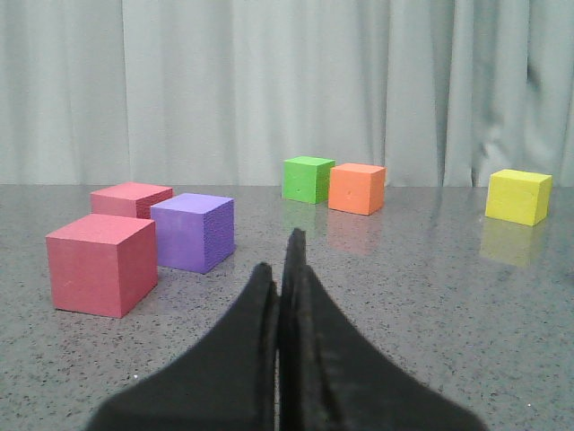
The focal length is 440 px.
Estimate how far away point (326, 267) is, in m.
0.439
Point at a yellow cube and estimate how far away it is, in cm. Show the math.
Location: (518, 195)
Edges: (488, 193), (549, 201)
Size in the image = sqrt((549 - 488)**2 + (201 - 193)**2) = 62 px
Real size ~ 8.1 cm
Depth = focal length * real size / size in the image = 440 * 8.1 / 62 = 57.5 cm
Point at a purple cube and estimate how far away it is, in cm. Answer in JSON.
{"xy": [194, 224], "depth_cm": 40.9}
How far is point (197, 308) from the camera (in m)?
0.356
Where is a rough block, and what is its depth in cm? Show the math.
Location: (357, 184)
Edges: (330, 186), (383, 191)
Size in the image = sqrt((383 - 330)**2 + (191 - 186)**2) = 53 px
Real size ~ 7.7 cm
Depth = focal length * real size / size in the image = 440 * 7.7 / 53 = 63.9 cm
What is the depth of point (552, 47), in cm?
75.4
